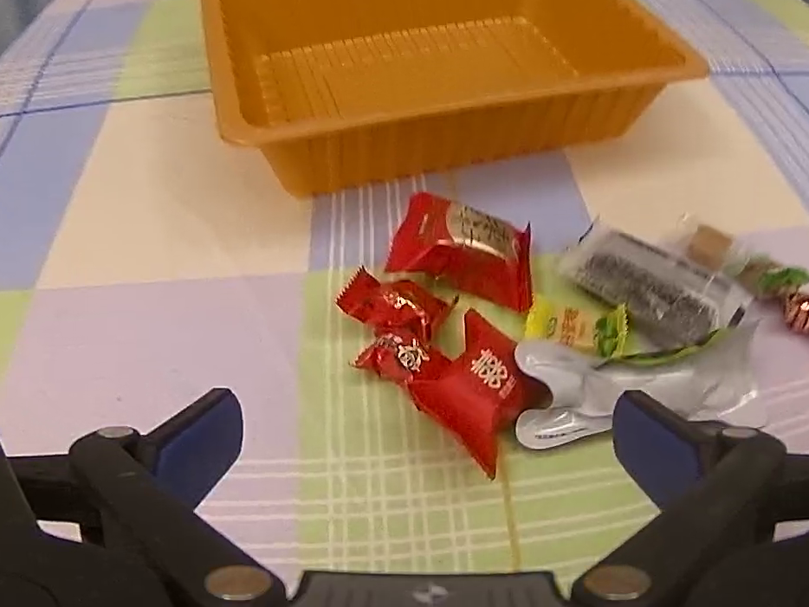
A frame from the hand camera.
### What's farther from the viewpoint: the red packet at pixel x=452, y=242 or the orange tray at pixel x=360, y=66?
(A) the red packet
(B) the orange tray
(B) the orange tray

### What's the span of the red packet at pixel x=452, y=242 along its longest direction?
(A) 10.5 cm
(B) 6.4 cm
(B) 6.4 cm

### Find the true width of the red packet at pixel x=452, y=242.
(A) 1.7 cm
(B) 0.4 cm
(C) 0.8 cm
(D) 3.5 cm
(D) 3.5 cm

